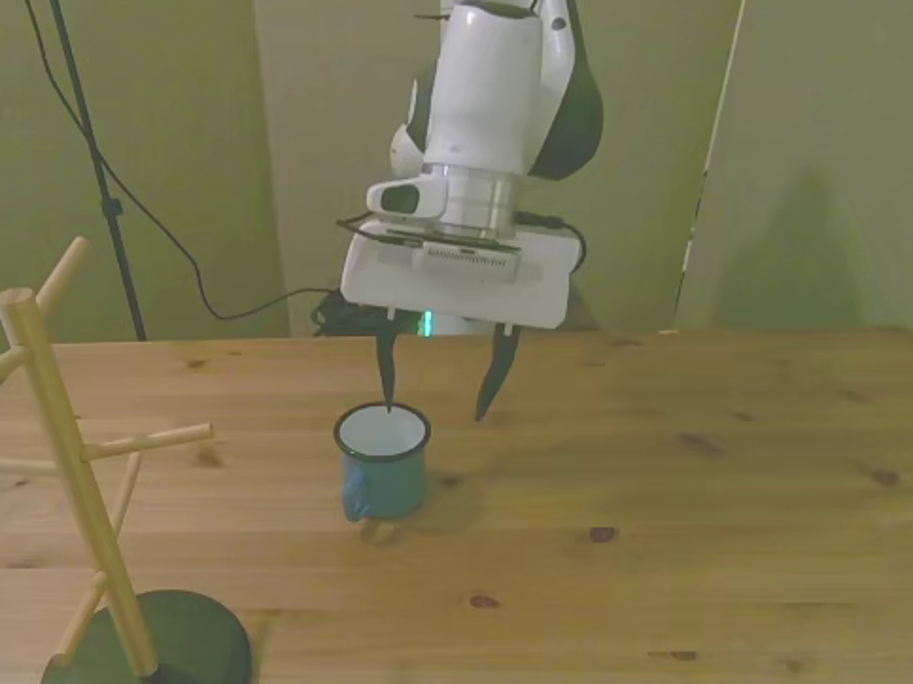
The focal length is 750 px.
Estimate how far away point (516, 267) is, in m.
0.644
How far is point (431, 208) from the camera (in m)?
0.611
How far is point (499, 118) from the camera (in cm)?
58.5
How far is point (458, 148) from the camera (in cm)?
59.8
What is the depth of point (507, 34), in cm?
57.0
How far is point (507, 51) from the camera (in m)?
0.572
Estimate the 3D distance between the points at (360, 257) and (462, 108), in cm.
14.5
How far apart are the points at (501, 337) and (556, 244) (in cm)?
9.2
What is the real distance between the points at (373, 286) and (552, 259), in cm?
15.5
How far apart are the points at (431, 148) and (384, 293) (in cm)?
12.7
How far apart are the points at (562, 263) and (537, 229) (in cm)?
3.7
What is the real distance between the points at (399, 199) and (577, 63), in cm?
23.9
